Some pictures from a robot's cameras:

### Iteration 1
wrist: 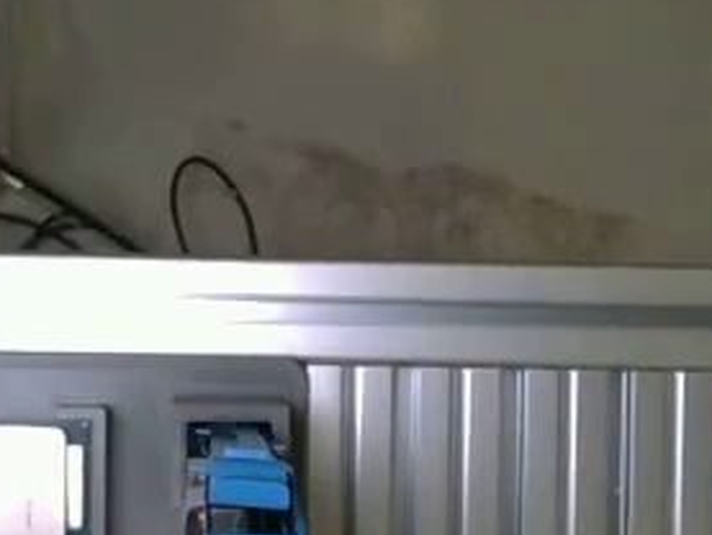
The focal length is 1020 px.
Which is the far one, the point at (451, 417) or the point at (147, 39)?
The point at (147, 39)

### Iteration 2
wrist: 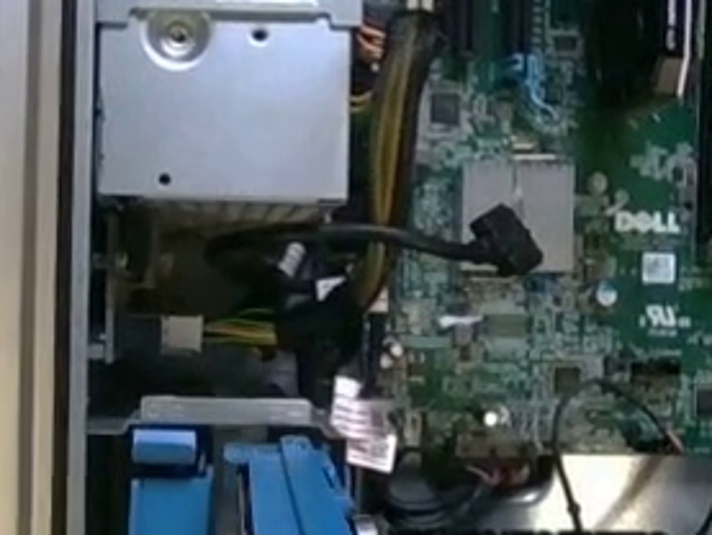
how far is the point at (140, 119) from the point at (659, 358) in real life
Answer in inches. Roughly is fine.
10 inches
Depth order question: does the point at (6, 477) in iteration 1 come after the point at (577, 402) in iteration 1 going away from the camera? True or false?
False
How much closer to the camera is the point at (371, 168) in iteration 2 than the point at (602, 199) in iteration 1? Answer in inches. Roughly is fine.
38 inches

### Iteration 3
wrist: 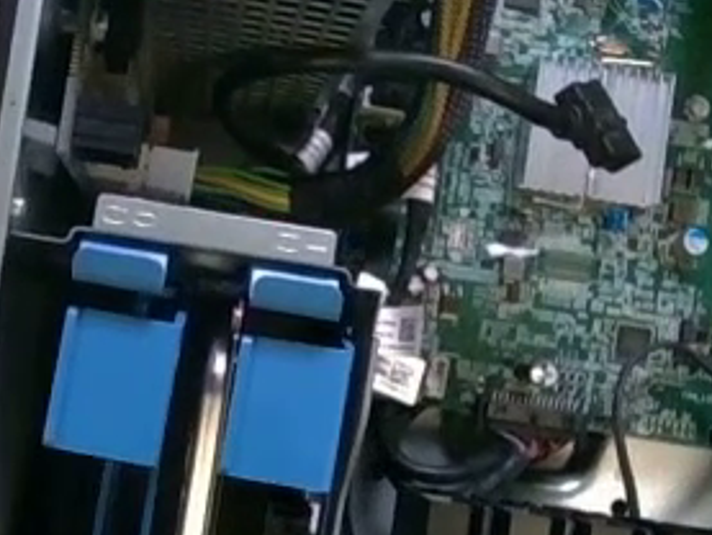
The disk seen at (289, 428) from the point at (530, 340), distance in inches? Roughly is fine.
7 inches
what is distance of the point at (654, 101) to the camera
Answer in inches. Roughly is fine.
13 inches
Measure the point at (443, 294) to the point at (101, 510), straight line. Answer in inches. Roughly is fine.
6 inches
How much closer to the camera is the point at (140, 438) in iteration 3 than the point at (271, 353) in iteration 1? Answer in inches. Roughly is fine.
7 inches

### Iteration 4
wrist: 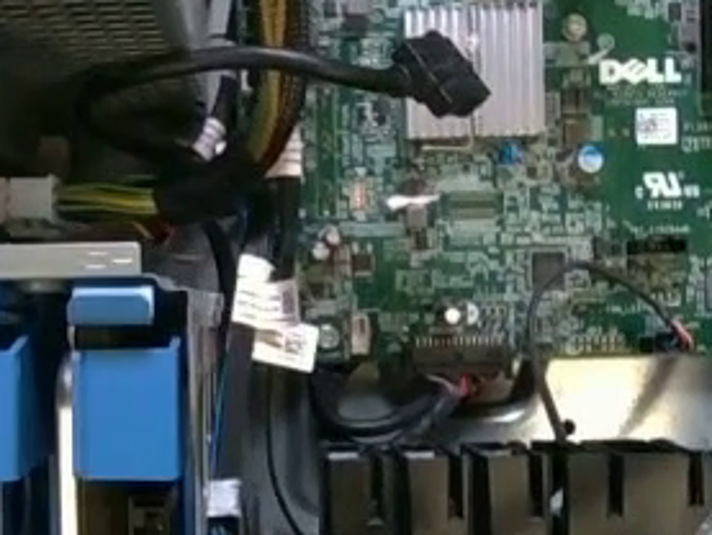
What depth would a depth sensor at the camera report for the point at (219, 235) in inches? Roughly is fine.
13 inches
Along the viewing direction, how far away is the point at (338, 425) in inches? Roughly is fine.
13 inches
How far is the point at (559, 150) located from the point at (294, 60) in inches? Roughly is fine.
5 inches
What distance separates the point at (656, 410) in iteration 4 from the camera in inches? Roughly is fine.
14 inches
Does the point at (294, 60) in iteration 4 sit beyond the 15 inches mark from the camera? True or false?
False
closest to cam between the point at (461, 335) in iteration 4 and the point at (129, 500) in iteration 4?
The point at (129, 500) in iteration 4
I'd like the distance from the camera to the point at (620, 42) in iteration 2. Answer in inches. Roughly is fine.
15 inches
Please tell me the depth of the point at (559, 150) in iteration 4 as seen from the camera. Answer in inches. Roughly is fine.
14 inches
